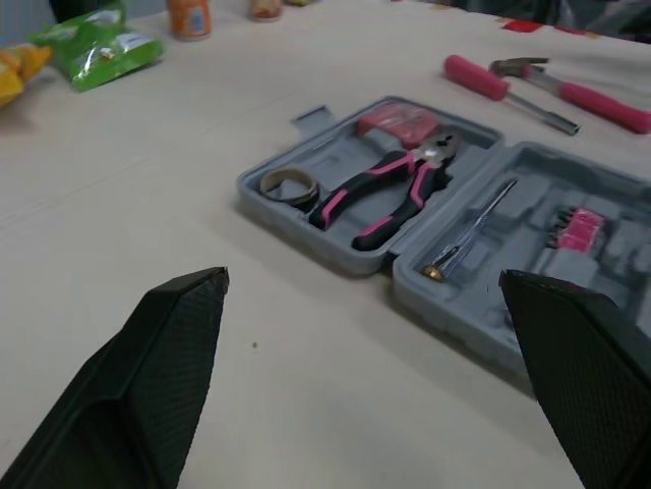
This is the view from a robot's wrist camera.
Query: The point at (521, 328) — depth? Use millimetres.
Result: 92 millimetres.
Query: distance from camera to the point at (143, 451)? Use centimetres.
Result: 6.2 centimetres.
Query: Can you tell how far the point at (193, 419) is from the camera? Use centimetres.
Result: 7.9 centimetres.
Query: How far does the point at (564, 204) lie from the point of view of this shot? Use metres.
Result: 0.275 metres.
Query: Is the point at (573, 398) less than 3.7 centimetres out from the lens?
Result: No.
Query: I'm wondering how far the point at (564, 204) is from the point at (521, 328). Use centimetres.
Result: 22.3 centimetres.
